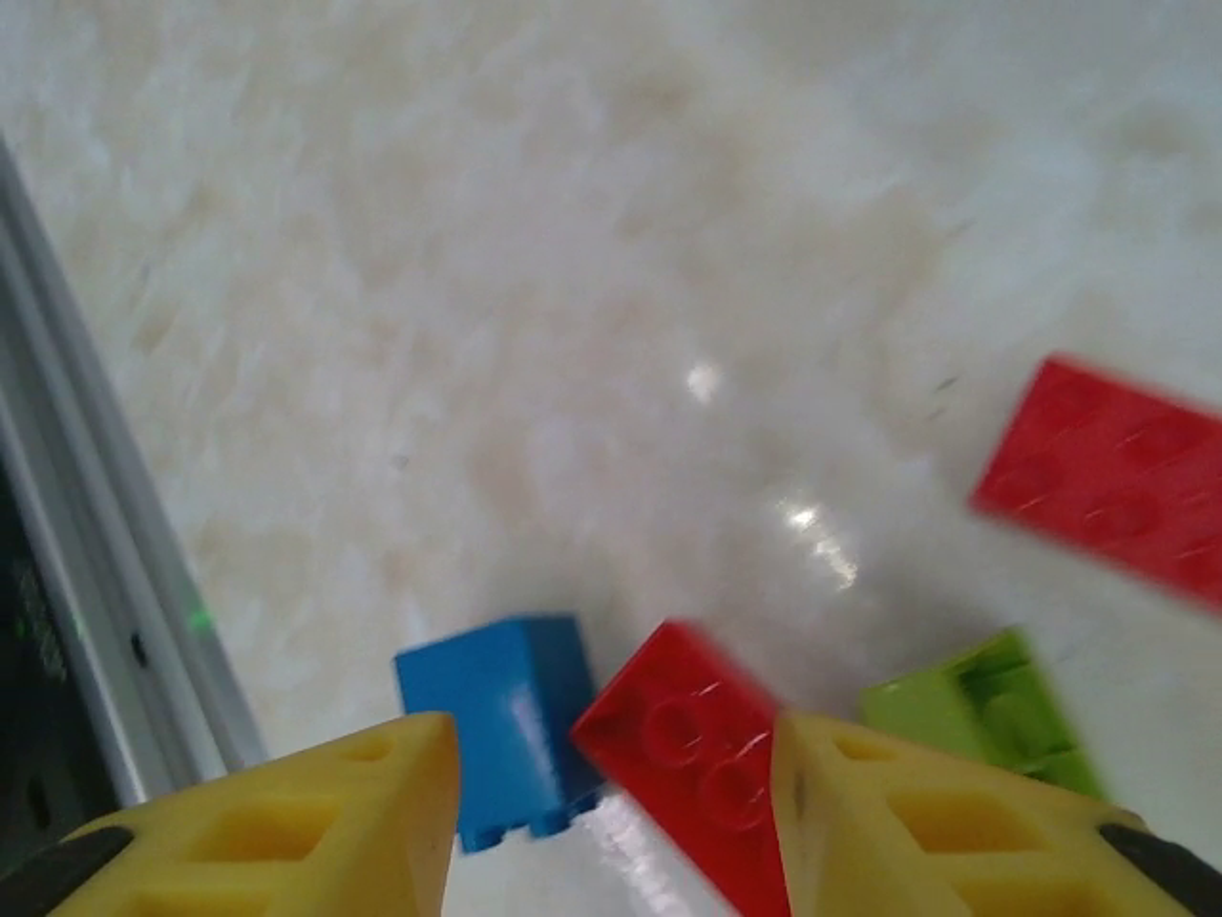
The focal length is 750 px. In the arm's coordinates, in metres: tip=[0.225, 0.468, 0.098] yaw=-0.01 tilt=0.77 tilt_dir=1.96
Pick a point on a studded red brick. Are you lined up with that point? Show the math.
Studded red brick: at (697, 753)
Spot straight below the gripper: (720, 716)
Error right in the image ≈ -0.005 m
Error up in the image ≈ -0.008 m
Image right, in the arm's axes = (cos(yaw), sin(yaw)) = (cos(-0.01), sin(-0.01)) = (1.000, -0.010)
Image up, in the arm's axes = (-sin(yaw), cos(yaw)) = (0.010, 1.000)
Move = error right × image right + error up × image up = -0.005 × (1.000, -0.010) + (-0.008) × (0.010, 1.000) = (-0.005, -0.008) m
Target = tip + move = (0.225, 0.468) + (-0.005, -0.008) = (0.220, 0.460) m
Length of the move = √((-0.005)² + (-0.008)²) = 0.009 m
Lined up (within 0.02 m)? 0.009 < 0.02, so yes
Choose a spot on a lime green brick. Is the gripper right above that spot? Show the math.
Lime green brick: at (986, 715)
Spot straight below the gripper: (720, 716)
Error right in the image ≈ 0.048 m
Error up in the image ≈ 0.000 m
Image right, in the arm's axes = (cos(yaw), sin(yaw)) = (cos(-0.01), sin(-0.01)) = (1.000, -0.010)
Image up, in the arm's axes = (-sin(yaw), cos(yaw)) = (0.010, 1.000)
Move = error right × image right + error up × image up = 0.048 × (1.000, -0.010) + 0.000 × (0.010, 1.000) = (0.048, 0.000) m
Target = tip + move = (0.225, 0.468) + (0.048, 0.000) = (0.273, 0.468) m
Length of the move = √(0.048² + 0.000²) = 0.048 m
Lined up (within 0.02 m)? 0.048 ≥ 0.02, so no
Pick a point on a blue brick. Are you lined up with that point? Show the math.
Blue brick: at (503, 726)
Spot straight below the gripper: (720, 716)
Error right in the image ≈ -0.042 m
Error up in the image ≈ -0.002 m
Image right, in the arm's axes = (cos(yaw), sin(yaw)) = (cos(-0.01), sin(-0.01)) = (1.000, -0.010)
Image up, in the arm's axes = (-sin(yaw), cos(yaw)) = (0.010, 1.000)
Move = error right × image right + error up × image up = -0.042 × (1.000, -0.010) + (-0.002) × (0.010, 1.000) = (-0.042, -0.002) m
Target = tip + move = (0.225, 0.468) + (-0.042, -0.002) = (0.183, 0.466) m
Length of the move = √((-0.042)² + (-0.002)²) = 0.042 m
Lined up (within 0.02 m)? 0.042 ≥ 0.02, so no
